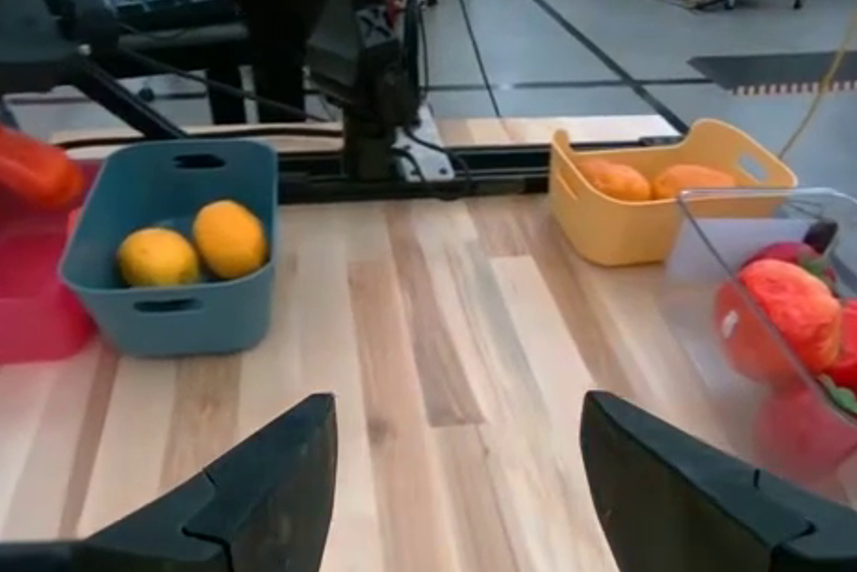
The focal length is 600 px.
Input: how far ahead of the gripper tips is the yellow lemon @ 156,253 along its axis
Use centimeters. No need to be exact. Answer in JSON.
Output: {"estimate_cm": 36}
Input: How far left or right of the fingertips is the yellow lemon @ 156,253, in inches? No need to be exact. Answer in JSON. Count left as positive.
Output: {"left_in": 8}
